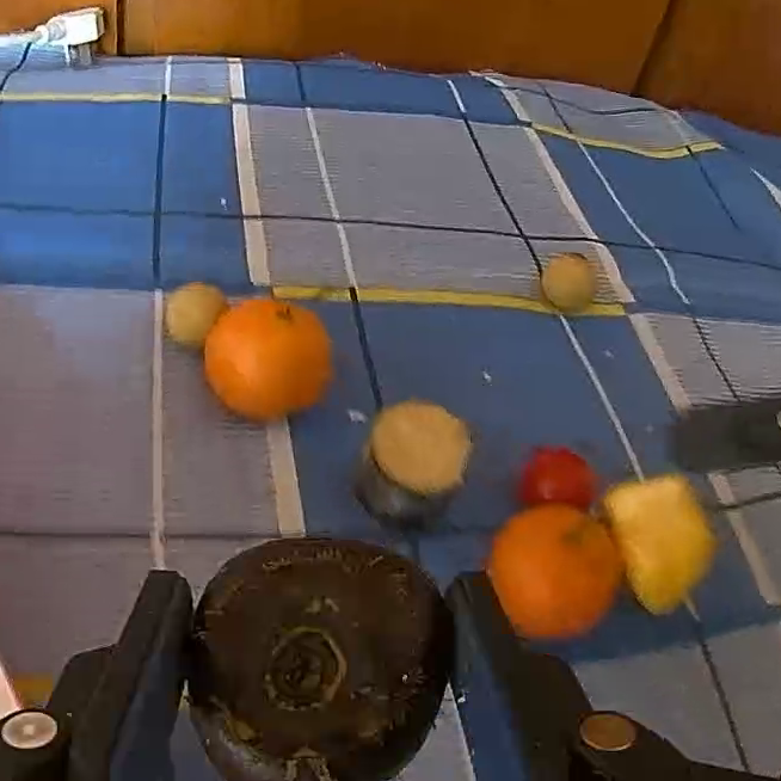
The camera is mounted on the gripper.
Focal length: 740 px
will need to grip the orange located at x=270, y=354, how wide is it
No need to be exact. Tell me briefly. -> Probably around 4 cm.
